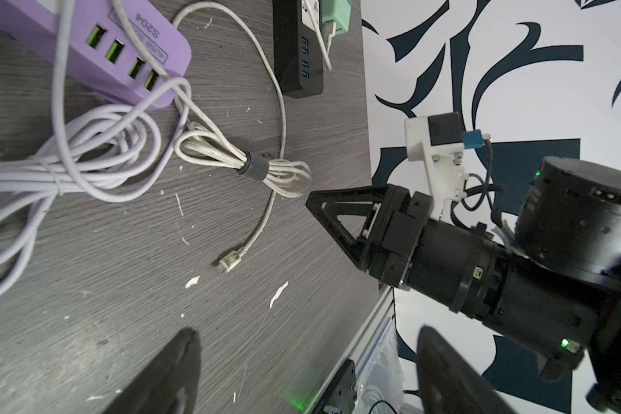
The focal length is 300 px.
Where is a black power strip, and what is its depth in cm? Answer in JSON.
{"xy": [297, 56], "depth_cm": 29.7}
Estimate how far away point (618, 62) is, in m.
0.40
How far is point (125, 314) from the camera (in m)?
0.19
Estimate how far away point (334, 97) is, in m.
0.43
